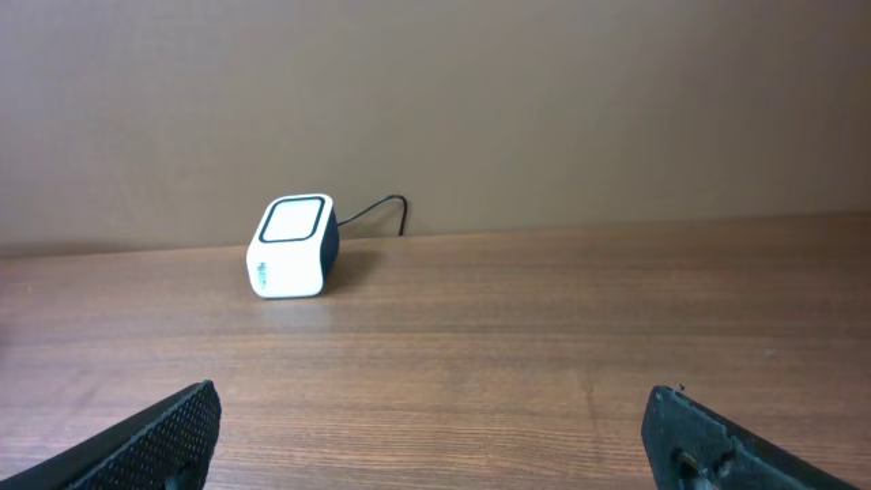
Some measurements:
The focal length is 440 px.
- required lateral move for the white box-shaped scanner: left
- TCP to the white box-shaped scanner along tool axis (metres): 0.386
